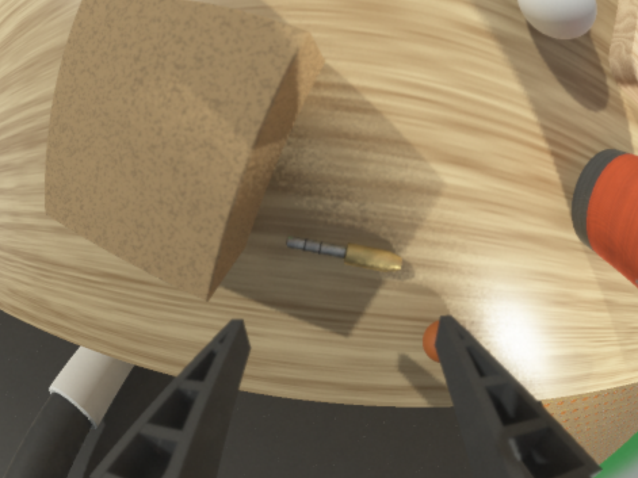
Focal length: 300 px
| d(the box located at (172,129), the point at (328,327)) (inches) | 5.4 |
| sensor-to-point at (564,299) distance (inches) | 5.8 |
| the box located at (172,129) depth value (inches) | 3.3 |
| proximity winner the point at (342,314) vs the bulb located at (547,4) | bulb located at (547,4) |
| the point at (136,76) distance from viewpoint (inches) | 3.1 |
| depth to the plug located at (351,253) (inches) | 5.5 |
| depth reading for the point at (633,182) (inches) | 3.1 |
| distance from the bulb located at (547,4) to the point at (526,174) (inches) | 3.4 |
